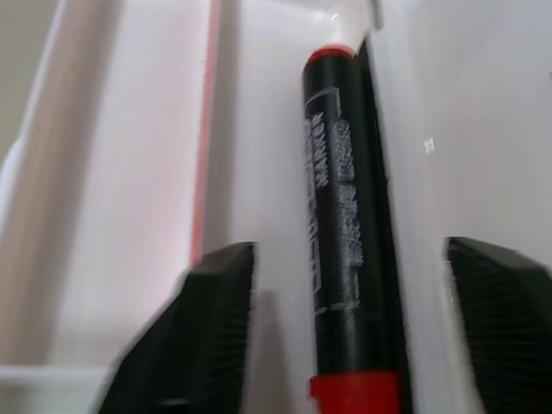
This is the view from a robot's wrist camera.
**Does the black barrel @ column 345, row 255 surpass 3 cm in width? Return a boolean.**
False

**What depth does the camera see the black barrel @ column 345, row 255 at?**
Approx. 11.0 cm

